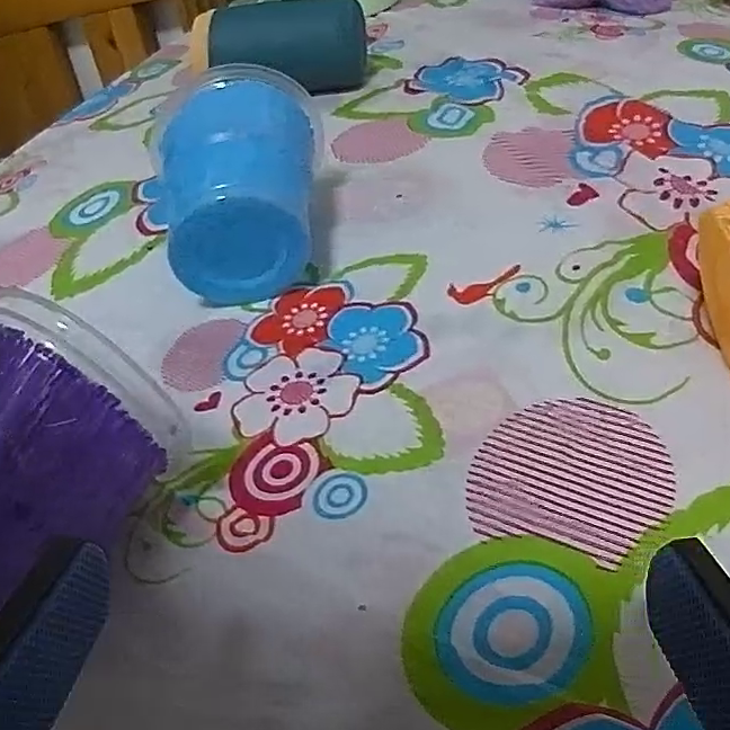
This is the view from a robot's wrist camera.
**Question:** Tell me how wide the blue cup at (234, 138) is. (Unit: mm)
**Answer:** My estimate is 58 mm.

